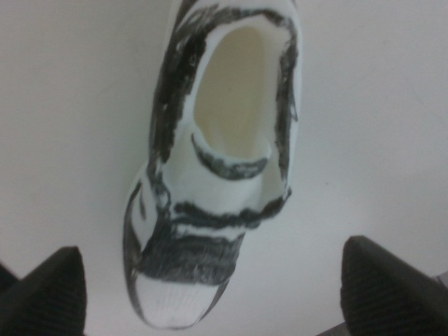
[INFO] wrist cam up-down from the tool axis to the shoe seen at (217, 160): up 3 centimeters
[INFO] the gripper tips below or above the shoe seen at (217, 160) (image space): below
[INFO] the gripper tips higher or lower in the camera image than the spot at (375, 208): lower
